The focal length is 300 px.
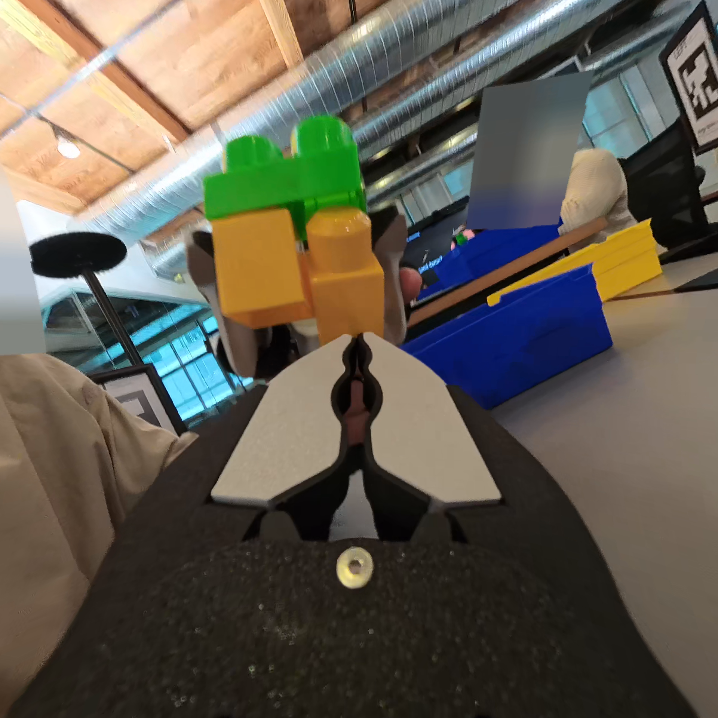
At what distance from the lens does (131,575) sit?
2.03 inches

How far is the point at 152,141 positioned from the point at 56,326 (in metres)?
2.304

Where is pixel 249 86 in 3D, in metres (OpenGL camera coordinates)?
(-1.003, 2.495, -2.763)

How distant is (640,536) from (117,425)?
49.4 cm

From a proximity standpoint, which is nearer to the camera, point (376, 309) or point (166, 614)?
point (166, 614)

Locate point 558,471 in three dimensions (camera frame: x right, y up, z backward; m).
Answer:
(0.138, -0.078, -0.209)

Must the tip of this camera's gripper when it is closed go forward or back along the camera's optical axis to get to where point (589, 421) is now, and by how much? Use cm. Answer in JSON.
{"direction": "forward", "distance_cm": 10.2}

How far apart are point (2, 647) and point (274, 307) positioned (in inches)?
13.70

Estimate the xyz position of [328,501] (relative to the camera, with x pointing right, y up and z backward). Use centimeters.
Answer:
(-0.7, -3.4, -7.2)

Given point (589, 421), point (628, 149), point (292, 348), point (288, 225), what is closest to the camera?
point (288, 225)

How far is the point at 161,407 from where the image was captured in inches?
30.47

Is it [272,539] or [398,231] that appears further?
[398,231]

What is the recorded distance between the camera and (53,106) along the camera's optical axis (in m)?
2.198

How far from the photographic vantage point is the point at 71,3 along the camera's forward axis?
5.910 feet

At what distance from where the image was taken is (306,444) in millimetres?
75

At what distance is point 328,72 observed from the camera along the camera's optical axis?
2.338 m

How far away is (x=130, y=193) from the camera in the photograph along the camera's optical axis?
2616 mm

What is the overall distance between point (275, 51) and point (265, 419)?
3.722 m

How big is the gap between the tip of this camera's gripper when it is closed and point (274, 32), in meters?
3.307

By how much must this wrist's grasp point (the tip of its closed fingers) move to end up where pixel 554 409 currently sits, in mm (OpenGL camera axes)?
(188, -58, -147)

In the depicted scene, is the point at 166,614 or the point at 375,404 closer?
the point at 166,614

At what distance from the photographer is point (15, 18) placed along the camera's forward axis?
61.40 inches

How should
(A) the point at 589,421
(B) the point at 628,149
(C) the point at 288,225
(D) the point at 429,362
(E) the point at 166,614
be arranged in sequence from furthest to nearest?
(B) the point at 628,149 → (D) the point at 429,362 → (A) the point at 589,421 → (C) the point at 288,225 → (E) the point at 166,614

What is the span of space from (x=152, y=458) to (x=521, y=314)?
0.488 metres

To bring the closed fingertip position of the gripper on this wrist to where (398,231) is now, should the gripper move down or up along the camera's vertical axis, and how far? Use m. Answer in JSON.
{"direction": "up", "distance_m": 0.048}

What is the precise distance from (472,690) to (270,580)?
3.1 cm

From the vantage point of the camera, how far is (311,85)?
93.10 inches
